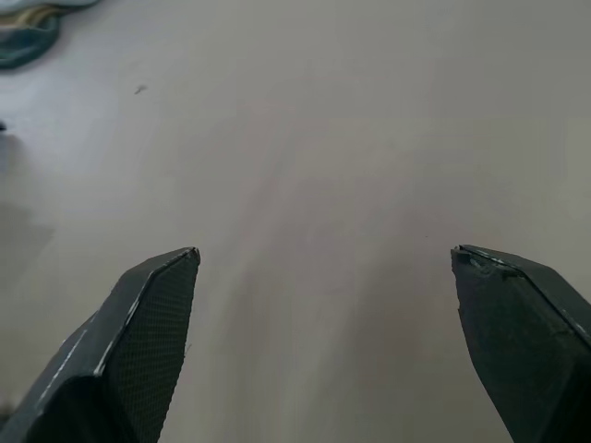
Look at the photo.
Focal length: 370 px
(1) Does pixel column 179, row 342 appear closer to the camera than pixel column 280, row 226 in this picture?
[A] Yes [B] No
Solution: A
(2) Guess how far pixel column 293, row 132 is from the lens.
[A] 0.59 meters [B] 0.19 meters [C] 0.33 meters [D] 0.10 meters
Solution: B
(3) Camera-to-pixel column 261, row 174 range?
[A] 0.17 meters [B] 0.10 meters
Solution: A
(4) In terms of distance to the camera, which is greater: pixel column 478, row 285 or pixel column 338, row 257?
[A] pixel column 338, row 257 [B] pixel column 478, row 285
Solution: A
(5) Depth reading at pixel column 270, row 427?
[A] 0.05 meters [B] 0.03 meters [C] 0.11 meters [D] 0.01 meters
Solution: C
